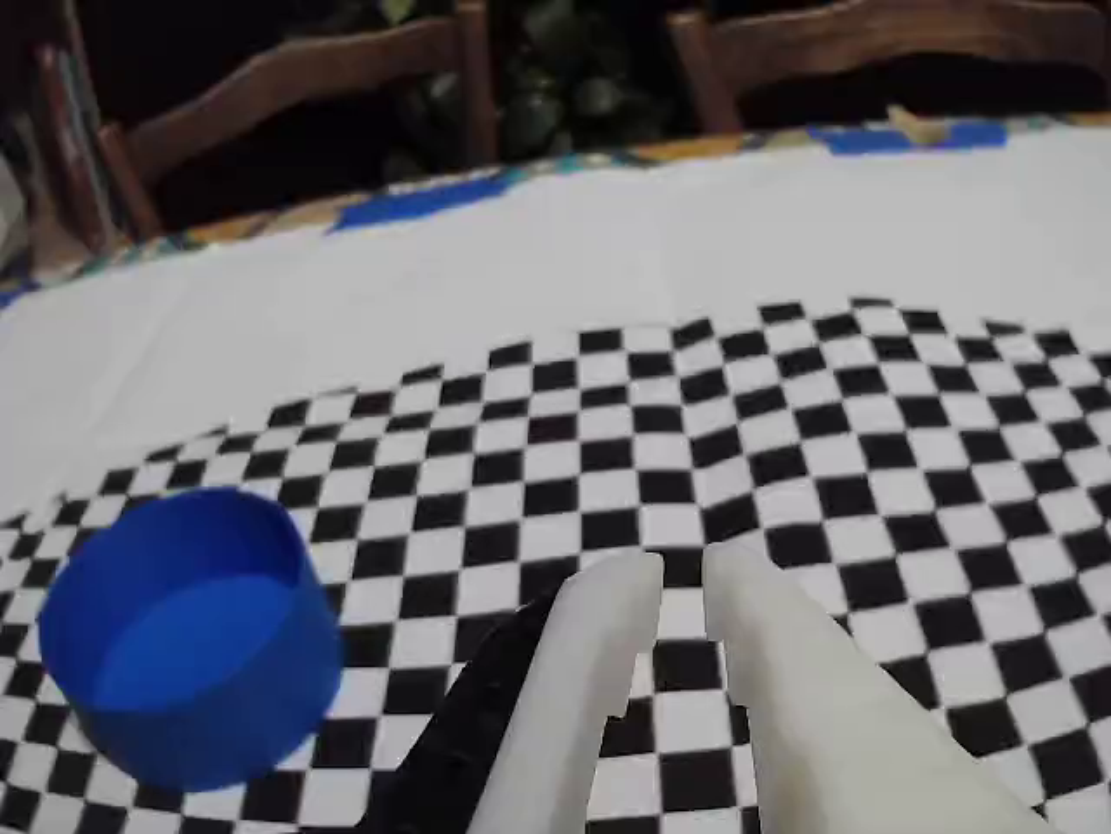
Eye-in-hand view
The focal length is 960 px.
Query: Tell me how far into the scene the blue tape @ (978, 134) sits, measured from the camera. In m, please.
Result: 0.58 m
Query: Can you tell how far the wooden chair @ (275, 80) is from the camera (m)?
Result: 0.74 m
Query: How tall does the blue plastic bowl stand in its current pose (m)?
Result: 0.05 m
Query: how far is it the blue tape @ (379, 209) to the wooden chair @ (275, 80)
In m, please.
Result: 0.26 m
